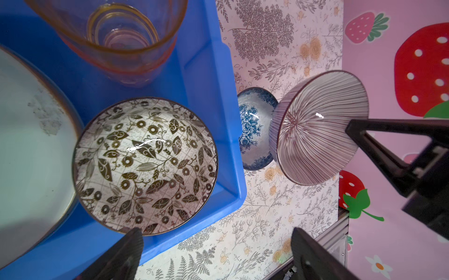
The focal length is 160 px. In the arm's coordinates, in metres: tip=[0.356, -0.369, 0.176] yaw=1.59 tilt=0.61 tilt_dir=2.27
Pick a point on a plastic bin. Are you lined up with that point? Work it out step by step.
Plastic bin: pixel (208, 79)
Where the gripper would land, going straight down: (173, 184)
Gap right in the image ≈ 0.035 m
Gap up in the image ≈ 0.111 m
Image right, in the arm's axes = (cos(yaw), sin(yaw)) = (cos(1.59), sin(1.59)) = (-0.019, 1.000)
Image up, in the arm's axes = (-sin(yaw), cos(yaw)) = (-1.000, -0.019)
Move = gap right × image right + gap up × image up = 0.035 × (-0.019, 1.000) + 0.111 × (-1.000, -0.019) = (-0.112, 0.033) m
New position = tip + move = (0.356, -0.369) + (-0.112, 0.033) = (0.244, -0.336) m
Length of the move = √((-0.112)² + 0.033²) = 0.117 m
Lined up (within 0.02 m)? 0.117 ≥ 0.02, so no
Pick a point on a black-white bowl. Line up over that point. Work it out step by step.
Black-white bowl: pixel (145, 165)
Where the gripper would land, going straight down: (173, 184)
Gap right in the image ≈ -0.030 m
Gap up in the image ≈ 0.024 m
Image right, in the arm's axes = (cos(yaw), sin(yaw)) = (cos(1.59), sin(1.59)) = (-0.019, 1.000)
Image up, in the arm's axes = (-sin(yaw), cos(yaw)) = (-1.000, -0.019)
Move = gap right × image right + gap up × image up = -0.030 × (-0.019, 1.000) + 0.024 × (-1.000, -0.019) = (-0.023, -0.030) m
New position = tip + move = (0.356, -0.369) + (-0.023, -0.030) = (0.333, -0.399) m
Length of the move = √((-0.023)² + (-0.030)²) = 0.038 m
Lined up before moving (within 0.02 m)? 0.038 ≥ 0.02, so no
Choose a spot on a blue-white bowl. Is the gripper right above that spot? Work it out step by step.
Blue-white bowl: pixel (253, 128)
Where the gripper would land, going straight down: (173, 184)
Gap right in the image ≈ 0.155 m
Gap up in the image ≈ 0.062 m
Image right, in the arm's axes = (cos(yaw), sin(yaw)) = (cos(1.59), sin(1.59)) = (-0.019, 1.000)
Image up, in the arm's axes = (-sin(yaw), cos(yaw)) = (-1.000, -0.019)
Move = gap right × image right + gap up × image up = 0.155 × (-0.019, 1.000) + 0.062 × (-1.000, -0.019) = (-0.065, 0.154) m
New position = tip + move = (0.356, -0.369) + (-0.065, 0.154) = (0.291, -0.215) m
Length of the move = √((-0.065)² + 0.154²) = 0.167 m
Lined up (within 0.02 m)? 0.167 ≥ 0.02, so no
